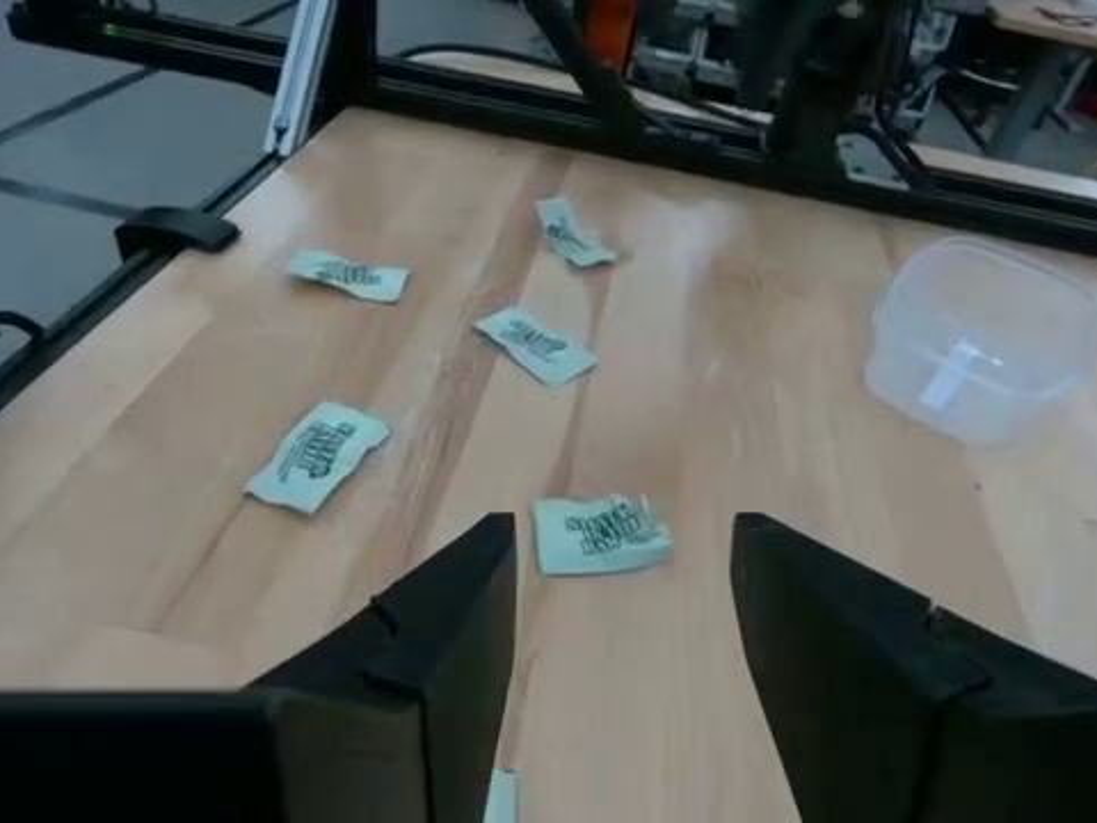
Input: The sachet at (x=604, y=538): how long? Use inches. Roughly is fine. Return JSON.
Output: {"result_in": 2}
Input: Compute the depth of the sachet at (x=604, y=538) in camera coordinates. Use inches. Roughly is fine. Return JSON.
Output: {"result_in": 11}
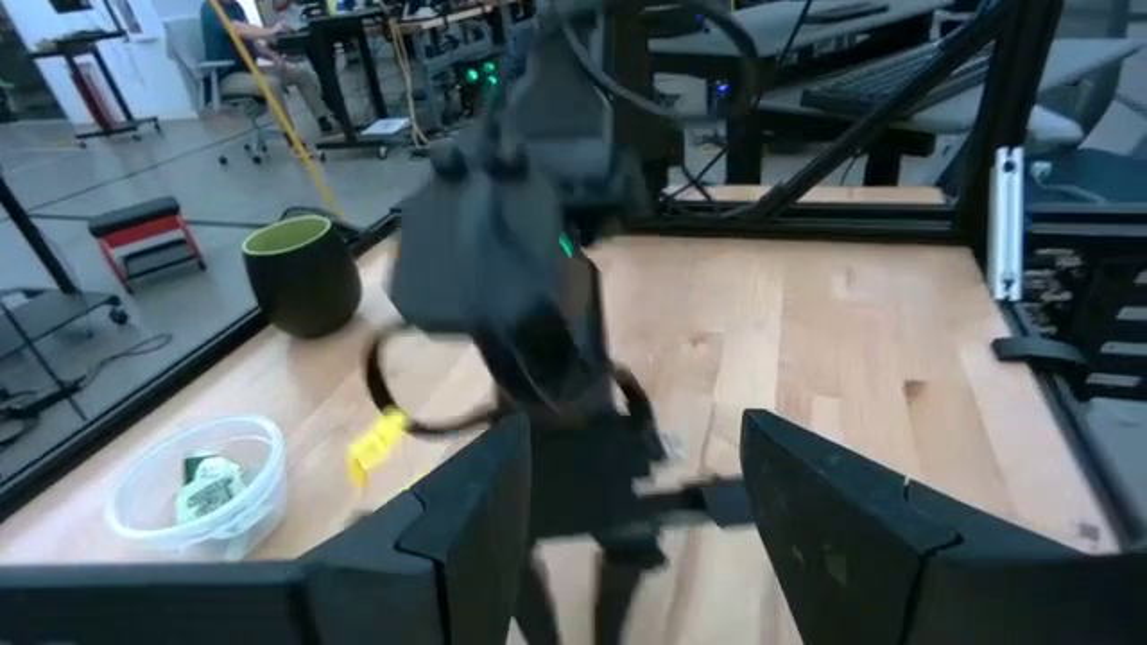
Input: Compute the depth of the green cup at (x=309, y=271) in camera coordinates. Use inches. Roughly is fine. Return JSON.
Output: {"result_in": 22}
